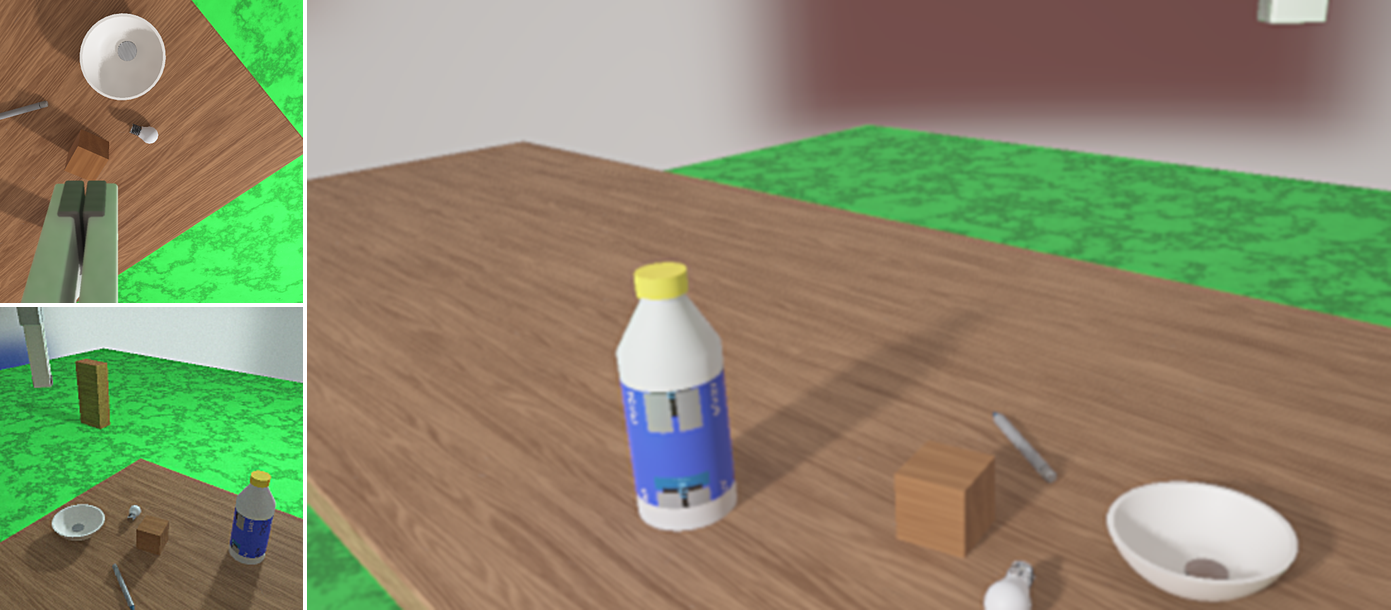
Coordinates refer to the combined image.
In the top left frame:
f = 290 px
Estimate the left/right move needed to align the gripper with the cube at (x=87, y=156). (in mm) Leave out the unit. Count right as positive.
-31
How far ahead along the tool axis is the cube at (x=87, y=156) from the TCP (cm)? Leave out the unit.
24.7
